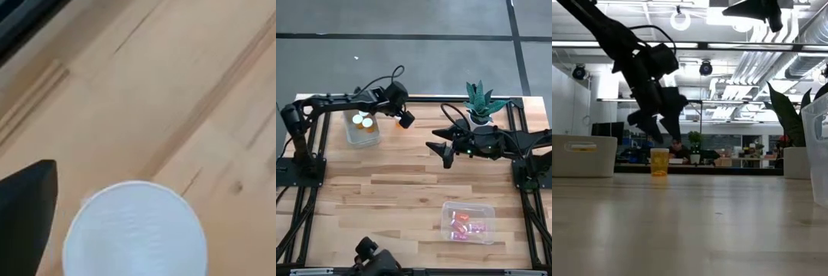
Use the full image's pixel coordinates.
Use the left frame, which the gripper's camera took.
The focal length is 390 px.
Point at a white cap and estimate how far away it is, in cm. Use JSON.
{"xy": [133, 251], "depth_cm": 11.9}
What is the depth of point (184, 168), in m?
0.191
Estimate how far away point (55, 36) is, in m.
0.204
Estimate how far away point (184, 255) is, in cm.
11.9
